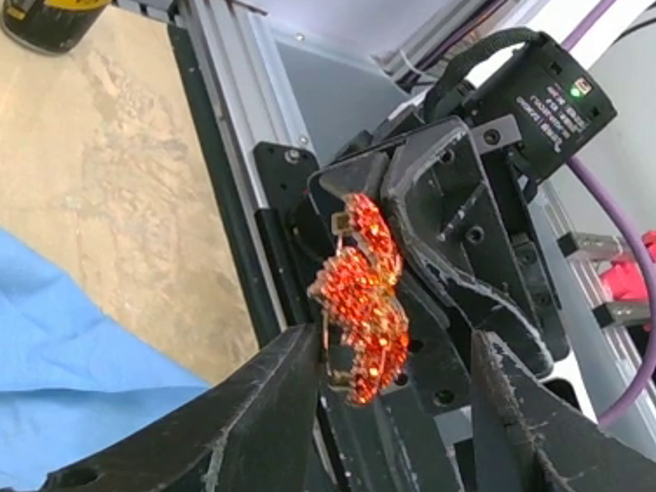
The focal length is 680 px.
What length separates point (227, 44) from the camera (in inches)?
27.45

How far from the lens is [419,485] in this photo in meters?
0.537

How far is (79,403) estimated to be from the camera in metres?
0.412

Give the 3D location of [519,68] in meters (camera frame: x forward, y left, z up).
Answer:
(0.305, -0.089, 0.082)

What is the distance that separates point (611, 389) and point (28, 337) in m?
0.667

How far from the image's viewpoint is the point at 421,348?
233 mm

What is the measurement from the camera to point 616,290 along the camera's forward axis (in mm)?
972

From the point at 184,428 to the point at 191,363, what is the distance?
0.400 meters

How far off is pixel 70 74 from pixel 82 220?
0.134 meters

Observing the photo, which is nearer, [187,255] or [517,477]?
[517,477]

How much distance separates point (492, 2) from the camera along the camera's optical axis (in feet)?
2.591

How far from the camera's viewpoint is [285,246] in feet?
1.933

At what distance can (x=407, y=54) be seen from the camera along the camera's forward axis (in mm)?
871

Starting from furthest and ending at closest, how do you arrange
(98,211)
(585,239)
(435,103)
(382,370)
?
(585,239), (98,211), (435,103), (382,370)

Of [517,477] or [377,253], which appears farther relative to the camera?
[377,253]

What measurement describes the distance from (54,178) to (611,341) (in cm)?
70.7

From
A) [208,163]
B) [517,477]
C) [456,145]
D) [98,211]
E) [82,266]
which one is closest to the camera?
[517,477]

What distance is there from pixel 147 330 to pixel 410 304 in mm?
304

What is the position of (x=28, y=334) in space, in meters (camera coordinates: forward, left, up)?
(0.415, 0.168, -0.050)

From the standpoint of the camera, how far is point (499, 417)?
0.305 ft

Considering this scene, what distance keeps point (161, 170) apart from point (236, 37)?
21.9 cm

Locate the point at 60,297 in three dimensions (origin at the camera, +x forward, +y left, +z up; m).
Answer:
(0.431, 0.157, -0.030)

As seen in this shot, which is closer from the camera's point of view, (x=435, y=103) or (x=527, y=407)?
(x=527, y=407)
